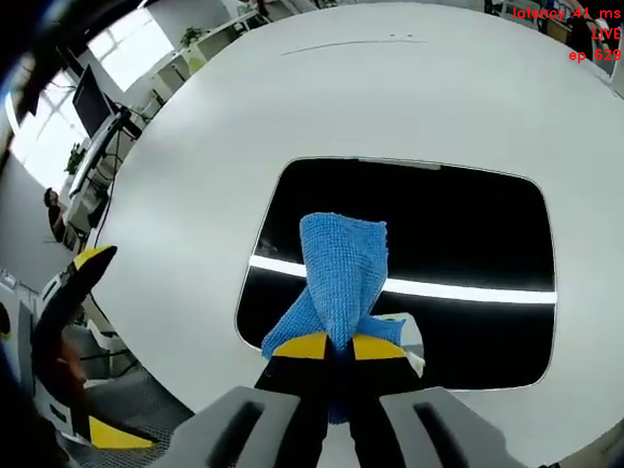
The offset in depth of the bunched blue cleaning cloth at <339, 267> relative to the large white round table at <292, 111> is -0.129 m.
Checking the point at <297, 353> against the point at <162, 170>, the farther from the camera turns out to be the point at <162, 170>.
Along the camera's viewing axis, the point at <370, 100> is 0.211 m out.
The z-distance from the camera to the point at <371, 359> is 0.079 m.
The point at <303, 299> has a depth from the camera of 0.120 m.
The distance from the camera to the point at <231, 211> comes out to 0.203 m.
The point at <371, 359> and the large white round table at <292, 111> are 0.259 m apart.
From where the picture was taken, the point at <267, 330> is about 0.144 m away.
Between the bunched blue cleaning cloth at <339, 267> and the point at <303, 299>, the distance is 0.028 m.
